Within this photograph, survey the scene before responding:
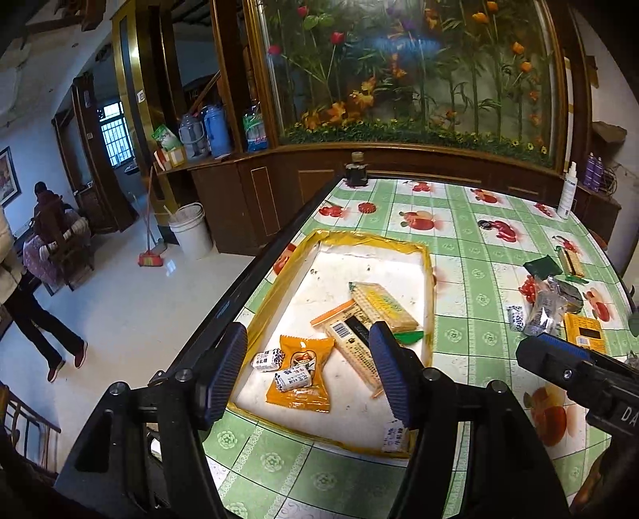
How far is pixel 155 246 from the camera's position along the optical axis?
214.9 cm

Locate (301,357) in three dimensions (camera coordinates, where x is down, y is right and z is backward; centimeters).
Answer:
(10.2, -0.6, -25.1)

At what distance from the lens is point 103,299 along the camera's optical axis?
1.635 m

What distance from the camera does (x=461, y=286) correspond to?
0.314m

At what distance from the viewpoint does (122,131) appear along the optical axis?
11.126 ft

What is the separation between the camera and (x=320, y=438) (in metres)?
0.179

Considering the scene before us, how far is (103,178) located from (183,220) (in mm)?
2159

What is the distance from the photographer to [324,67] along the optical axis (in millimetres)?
1058

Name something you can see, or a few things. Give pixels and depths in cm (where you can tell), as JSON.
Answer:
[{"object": "small candy", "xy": [395, 437], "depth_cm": 16.2}, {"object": "dark jar", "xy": [356, 174], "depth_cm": 64.4}, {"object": "orange packet", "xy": [308, 348], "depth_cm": 26.1}, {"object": "spray bottle", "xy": [567, 192]}, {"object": "yellow-rimmed tray", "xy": [430, 288], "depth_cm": 27.9}, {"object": "cracker pack", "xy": [383, 304], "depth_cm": 27.0}]

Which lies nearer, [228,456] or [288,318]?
[228,456]

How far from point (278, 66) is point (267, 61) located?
0.082m

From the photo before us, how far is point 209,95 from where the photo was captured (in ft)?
4.977

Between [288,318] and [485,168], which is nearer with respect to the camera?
[288,318]

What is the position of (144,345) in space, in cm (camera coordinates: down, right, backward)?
(52.1, -101.4, -122.3)

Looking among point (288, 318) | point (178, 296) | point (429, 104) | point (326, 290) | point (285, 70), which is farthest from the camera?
point (178, 296)

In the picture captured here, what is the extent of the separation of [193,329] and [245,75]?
1682 mm

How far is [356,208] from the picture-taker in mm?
551

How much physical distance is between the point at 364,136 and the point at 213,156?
39.60 inches
